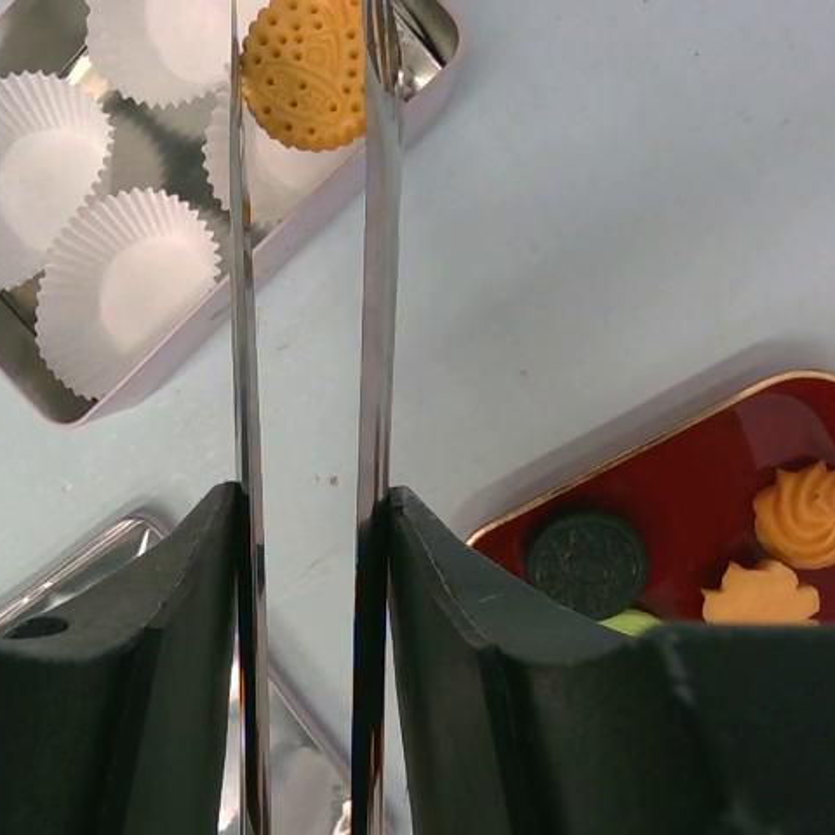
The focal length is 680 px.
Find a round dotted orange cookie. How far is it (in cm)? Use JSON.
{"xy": [301, 51], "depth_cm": 19.5}
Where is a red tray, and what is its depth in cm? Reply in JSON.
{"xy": [688, 486], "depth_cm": 26.2}
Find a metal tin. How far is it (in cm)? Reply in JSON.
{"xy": [35, 33], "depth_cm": 23.2}
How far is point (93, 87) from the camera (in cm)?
24.9
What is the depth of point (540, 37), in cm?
24.7
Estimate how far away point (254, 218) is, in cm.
24.9
